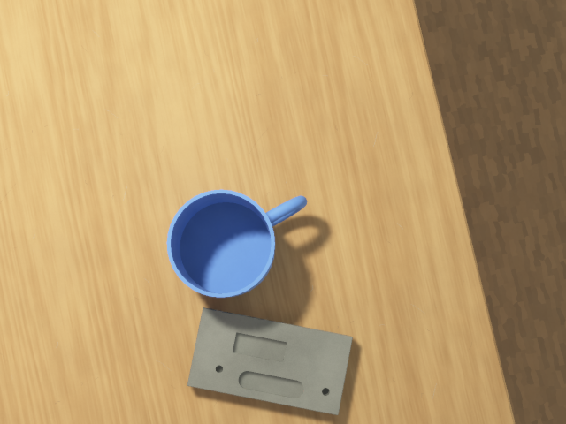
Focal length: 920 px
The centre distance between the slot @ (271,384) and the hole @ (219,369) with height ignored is 4.6 cm.
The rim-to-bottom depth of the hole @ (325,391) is 1.1 cm.
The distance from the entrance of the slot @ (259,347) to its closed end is 0.5 cm.
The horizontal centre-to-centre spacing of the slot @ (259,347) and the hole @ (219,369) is 3.9 cm.
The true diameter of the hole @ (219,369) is 0.6 cm.
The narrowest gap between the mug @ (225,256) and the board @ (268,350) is 1.1 cm.
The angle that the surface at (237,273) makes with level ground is 0°.
